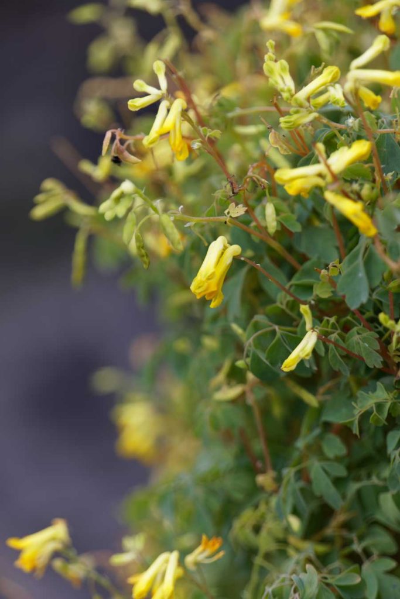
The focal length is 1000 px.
> Please report the distance between the lens and the tubular yellow flower at x=214, y=271. (Unit: centimetres) Leave out the unit.
24.2
> Is the seed pod at x=79, y=257 in front of the yellow flower at x=320, y=169, as seen from the camera? Reply YES or NO.
NO.
> What is the distance between the camera and the green leaf at x=354, y=278? (Unit: centimetres) Leave out the unit.
24.3
> What's the camera's distance to the flower cluster at x=164, y=113? (Unit: centimetres) Leave out the unit.
24.7
